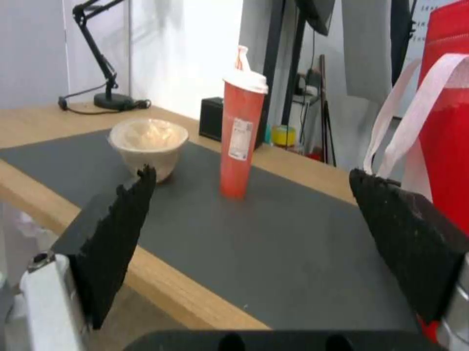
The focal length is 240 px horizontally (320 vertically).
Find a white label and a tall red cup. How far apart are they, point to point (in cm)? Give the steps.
White label: at (240, 142), depth ≈ 45.8 cm
Tall red cup: at (246, 88), depth ≈ 42.8 cm
Gap in the image plane ≈ 7.0 cm
Depth gap = 45.8 - 42.8 = 3.0 cm
Total distance = √(gap in the image plane² + depth gap²) = √(7.0² + 3.0²) = 7.6 cm
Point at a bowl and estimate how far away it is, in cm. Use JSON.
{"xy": [152, 142], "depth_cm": 60.1}
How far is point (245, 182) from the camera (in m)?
0.501
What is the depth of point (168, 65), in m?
1.016
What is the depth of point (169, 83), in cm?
103.1
